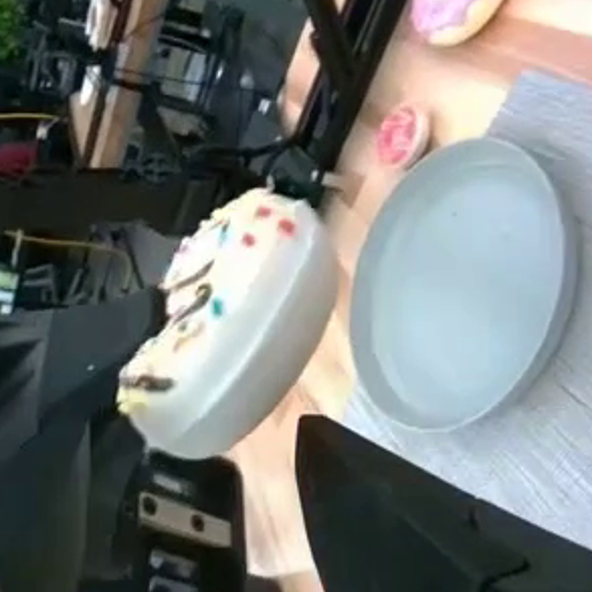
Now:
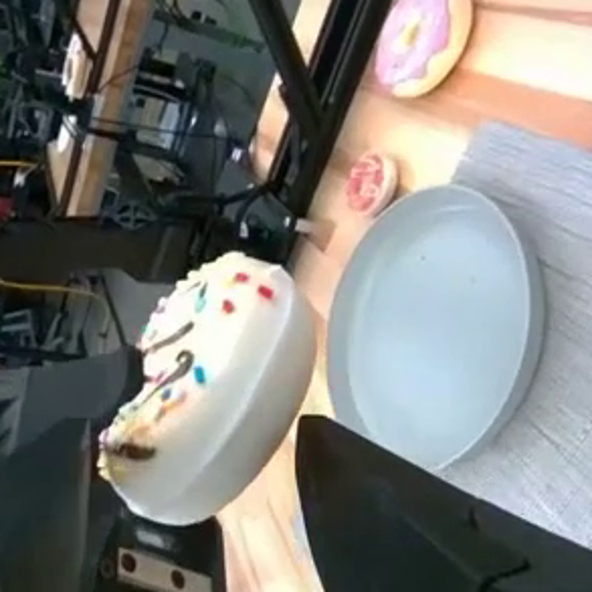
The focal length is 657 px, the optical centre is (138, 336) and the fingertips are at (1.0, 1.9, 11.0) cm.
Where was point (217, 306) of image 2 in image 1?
[238, 239]
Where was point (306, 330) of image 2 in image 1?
[327, 267]
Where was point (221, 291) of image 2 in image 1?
[243, 226]
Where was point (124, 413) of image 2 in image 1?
[144, 348]
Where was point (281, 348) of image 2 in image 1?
[301, 280]
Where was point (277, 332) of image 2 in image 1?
[297, 265]
